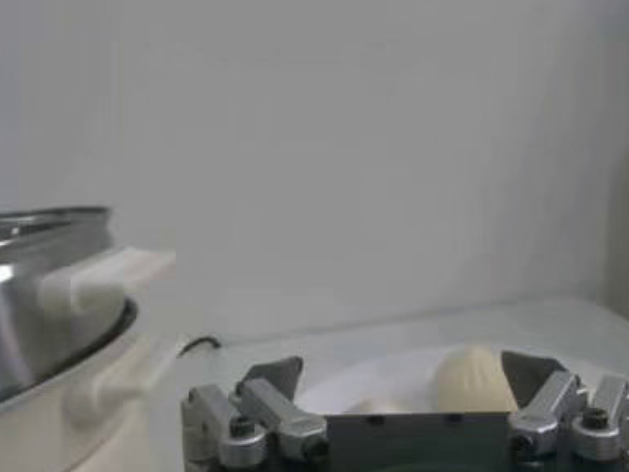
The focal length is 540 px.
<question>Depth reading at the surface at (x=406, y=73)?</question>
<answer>The camera is 69.0 centimetres from the surface at (x=406, y=73).</answer>
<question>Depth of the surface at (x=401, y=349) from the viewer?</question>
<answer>It's about 62.6 centimetres away.</answer>
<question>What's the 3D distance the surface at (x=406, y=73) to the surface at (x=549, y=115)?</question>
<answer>Best guess: 21.2 centimetres.</answer>
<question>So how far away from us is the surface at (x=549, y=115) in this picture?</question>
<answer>71.7 centimetres or so.</answer>
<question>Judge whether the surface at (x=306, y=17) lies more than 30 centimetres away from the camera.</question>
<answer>yes</answer>
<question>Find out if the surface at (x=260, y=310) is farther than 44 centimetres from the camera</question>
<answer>yes</answer>
